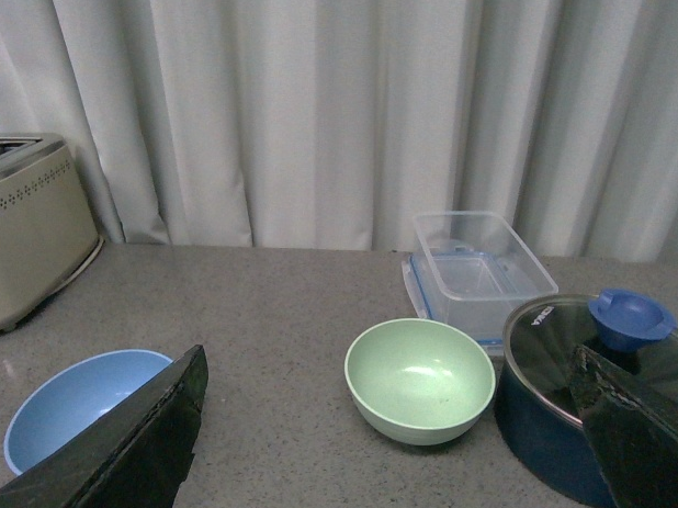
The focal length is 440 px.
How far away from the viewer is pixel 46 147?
1.861 feet

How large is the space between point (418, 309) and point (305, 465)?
22.7 centimetres

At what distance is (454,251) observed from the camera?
669 millimetres

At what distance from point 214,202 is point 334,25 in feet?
0.976

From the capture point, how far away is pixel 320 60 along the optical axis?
1.788 ft

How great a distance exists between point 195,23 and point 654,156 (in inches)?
24.94

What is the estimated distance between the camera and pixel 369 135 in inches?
23.79

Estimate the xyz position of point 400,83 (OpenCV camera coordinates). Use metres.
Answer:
(0.082, -0.226, 0.579)

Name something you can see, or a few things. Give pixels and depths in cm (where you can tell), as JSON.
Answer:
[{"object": "clear plastic container", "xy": [477, 270]}, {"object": "glass lid", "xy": [546, 349]}, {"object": "green bowl", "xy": [420, 380], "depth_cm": 43.6}]

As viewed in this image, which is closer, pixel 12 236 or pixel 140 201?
pixel 12 236

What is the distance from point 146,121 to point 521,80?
51.3 centimetres

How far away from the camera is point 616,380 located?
85mm

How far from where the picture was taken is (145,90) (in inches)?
23.42

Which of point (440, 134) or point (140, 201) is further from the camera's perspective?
point (140, 201)

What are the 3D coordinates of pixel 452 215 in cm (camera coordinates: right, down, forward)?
(16.9, -5.7, 64.9)

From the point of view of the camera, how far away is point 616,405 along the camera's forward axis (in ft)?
0.275

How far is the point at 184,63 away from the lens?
1.786ft

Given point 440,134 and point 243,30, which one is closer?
point 243,30
